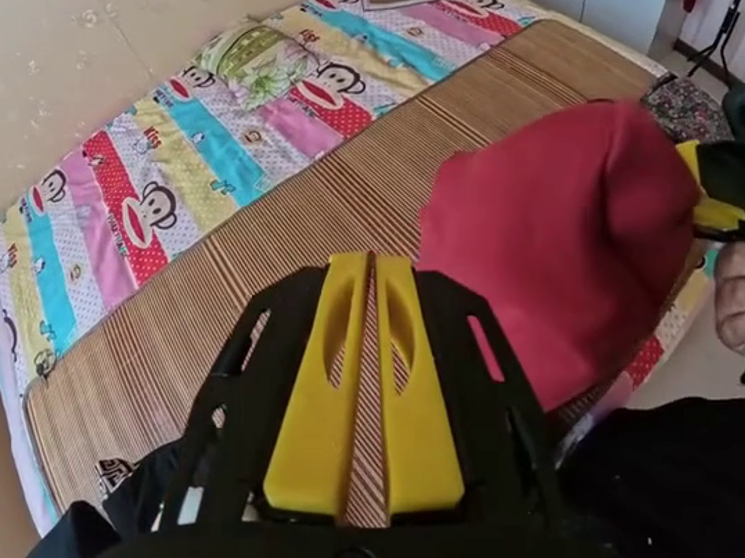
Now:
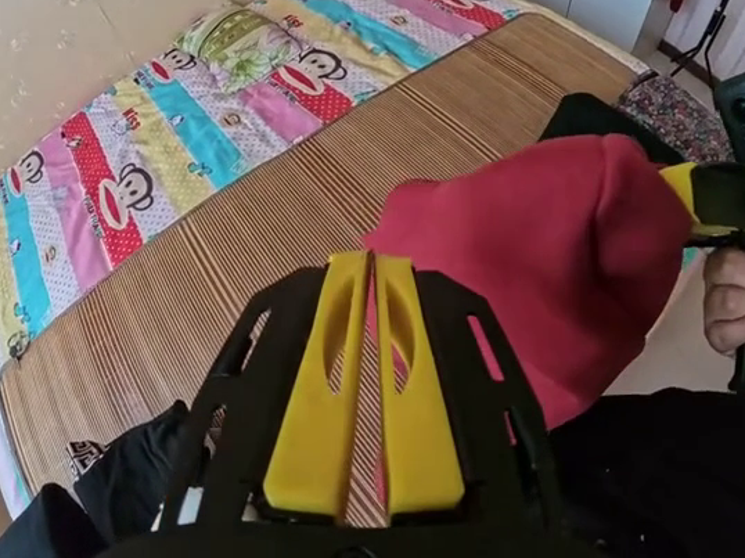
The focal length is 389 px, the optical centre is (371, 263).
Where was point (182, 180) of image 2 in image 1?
[205, 198]
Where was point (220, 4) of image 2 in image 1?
[237, 21]
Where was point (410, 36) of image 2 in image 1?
[427, 47]
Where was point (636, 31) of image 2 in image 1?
[651, 32]
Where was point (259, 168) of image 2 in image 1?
[282, 184]
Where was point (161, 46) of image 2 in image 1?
[179, 64]
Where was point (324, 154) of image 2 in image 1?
[346, 169]
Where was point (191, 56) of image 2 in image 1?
[210, 73]
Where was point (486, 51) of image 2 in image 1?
[504, 60]
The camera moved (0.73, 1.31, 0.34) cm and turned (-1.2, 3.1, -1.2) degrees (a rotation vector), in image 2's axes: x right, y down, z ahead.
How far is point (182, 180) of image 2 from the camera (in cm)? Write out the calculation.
Match in image 1: (205, 198)
Lens distortion: too large to triangulate
Depth ≈ 83.4 cm
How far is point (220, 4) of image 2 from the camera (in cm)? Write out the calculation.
Match in image 1: (237, 21)
Lens distortion: too large to triangulate
Depth ≈ 109.8 cm
